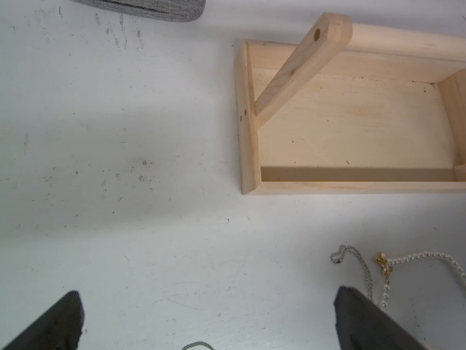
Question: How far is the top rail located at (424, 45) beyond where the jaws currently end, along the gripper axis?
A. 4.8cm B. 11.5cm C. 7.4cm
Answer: B.

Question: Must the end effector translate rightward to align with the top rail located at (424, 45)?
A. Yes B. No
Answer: A.

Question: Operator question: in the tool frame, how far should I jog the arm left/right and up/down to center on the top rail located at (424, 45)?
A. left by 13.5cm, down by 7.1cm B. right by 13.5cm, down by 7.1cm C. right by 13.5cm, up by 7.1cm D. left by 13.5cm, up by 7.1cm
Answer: C.

